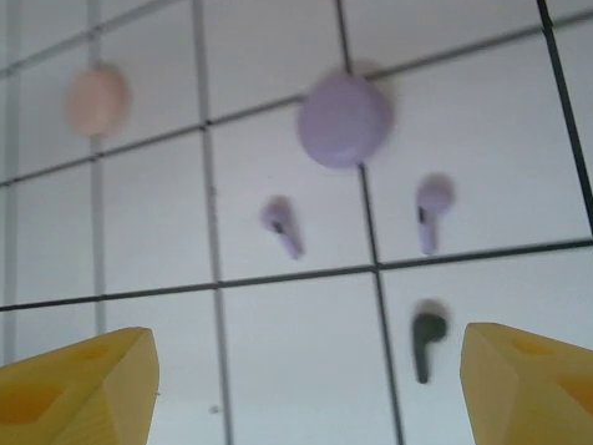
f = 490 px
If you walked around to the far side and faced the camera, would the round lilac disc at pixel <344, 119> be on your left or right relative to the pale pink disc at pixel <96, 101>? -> left
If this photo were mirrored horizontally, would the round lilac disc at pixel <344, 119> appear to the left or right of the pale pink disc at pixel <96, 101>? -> left
